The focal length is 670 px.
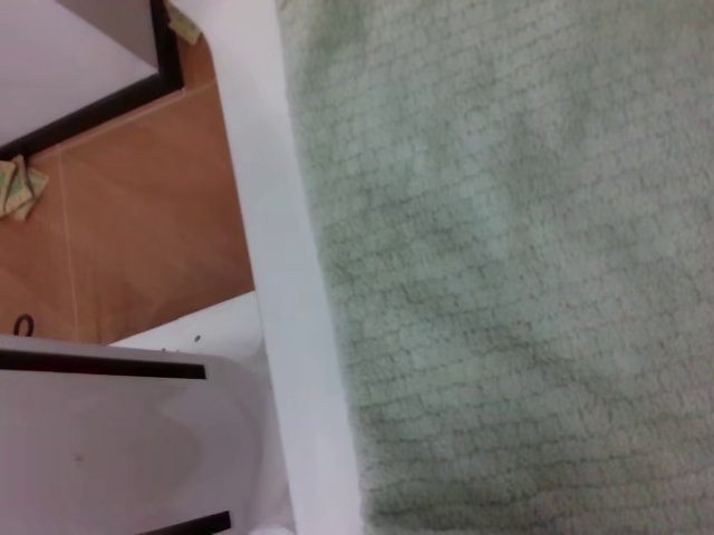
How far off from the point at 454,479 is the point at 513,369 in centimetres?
4.7

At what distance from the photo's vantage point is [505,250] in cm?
26.1

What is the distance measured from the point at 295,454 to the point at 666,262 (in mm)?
166

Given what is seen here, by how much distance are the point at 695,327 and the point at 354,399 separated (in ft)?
0.423

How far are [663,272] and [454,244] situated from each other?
0.248 ft

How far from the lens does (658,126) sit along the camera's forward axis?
0.812 ft

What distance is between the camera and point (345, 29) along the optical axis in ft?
0.963

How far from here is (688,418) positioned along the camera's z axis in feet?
0.763

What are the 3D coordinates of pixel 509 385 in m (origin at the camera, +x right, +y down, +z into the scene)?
(0.054, 0.043, 0.253)

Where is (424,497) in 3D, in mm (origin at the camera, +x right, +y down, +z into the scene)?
(23, 86, 257)

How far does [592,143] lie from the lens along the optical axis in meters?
0.255

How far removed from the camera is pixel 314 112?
0.970 feet

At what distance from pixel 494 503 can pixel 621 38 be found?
0.180m

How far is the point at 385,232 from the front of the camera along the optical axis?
0.911ft

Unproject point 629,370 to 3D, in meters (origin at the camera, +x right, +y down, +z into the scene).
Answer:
(0.094, 0.036, 0.241)

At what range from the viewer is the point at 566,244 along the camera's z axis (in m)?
0.254

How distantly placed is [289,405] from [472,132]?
0.454 feet

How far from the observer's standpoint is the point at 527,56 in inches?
10.54
